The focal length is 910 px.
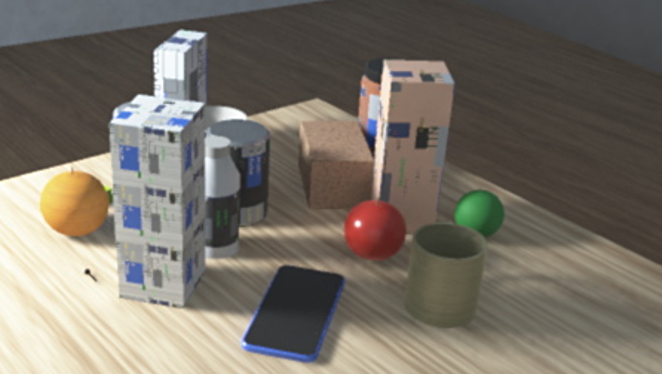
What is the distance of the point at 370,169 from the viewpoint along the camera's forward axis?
3.624 ft

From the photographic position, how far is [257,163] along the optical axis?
1036 millimetres

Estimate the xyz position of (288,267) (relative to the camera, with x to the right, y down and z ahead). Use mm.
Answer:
(-46, 87, 980)

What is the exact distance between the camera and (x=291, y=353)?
0.847 meters

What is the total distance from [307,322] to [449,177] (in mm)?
403

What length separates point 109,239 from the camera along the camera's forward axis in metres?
1.023

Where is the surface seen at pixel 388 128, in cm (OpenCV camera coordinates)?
(6.3, -6.4, 101.3)

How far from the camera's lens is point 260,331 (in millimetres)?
873

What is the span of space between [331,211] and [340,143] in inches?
3.46

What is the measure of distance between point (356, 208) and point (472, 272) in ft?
0.548

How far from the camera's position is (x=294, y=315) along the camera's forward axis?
0.902 m

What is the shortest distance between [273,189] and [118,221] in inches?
12.35

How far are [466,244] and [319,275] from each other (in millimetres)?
157

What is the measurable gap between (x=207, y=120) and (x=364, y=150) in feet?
0.682

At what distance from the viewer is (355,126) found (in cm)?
118.8

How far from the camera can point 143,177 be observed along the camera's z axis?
2.792ft

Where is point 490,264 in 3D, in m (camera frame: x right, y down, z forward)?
(0.177, 0.087, 1.030)

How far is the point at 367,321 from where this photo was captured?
91.6 centimetres
